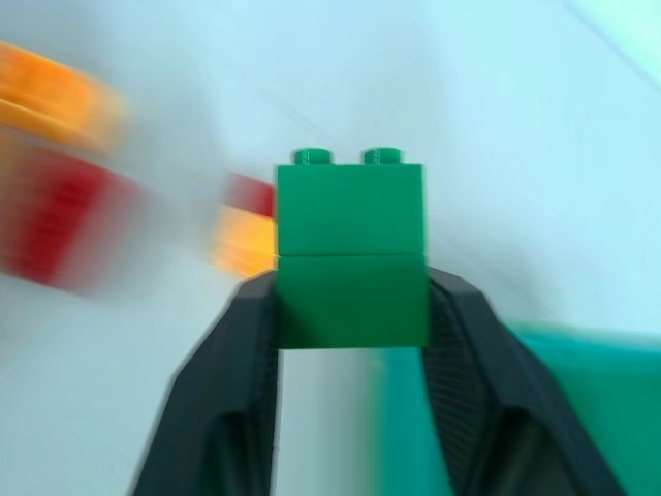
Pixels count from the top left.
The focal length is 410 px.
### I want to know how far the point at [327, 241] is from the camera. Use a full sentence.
From where the picture was taken, the point at [327, 241] is about 8.5 cm away.

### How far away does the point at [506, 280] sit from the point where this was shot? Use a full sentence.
The scene depth at the point at [506, 280] is 27.1 cm.

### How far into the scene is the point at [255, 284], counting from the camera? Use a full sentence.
By my estimate, the point at [255, 284] is 8.5 cm from the camera.

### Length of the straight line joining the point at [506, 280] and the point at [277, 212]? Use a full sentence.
The segment joining the point at [506, 280] and the point at [277, 212] has a length of 23.0 cm.

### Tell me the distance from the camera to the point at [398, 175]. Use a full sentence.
From the viewpoint of this photo, the point at [398, 175] is 8.7 cm away.

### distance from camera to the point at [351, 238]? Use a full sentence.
The point at [351, 238] lies at roughly 8.5 cm from the camera.

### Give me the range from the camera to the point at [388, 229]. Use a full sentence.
Seen from the camera, the point at [388, 229] lies at a depth of 8.5 cm.

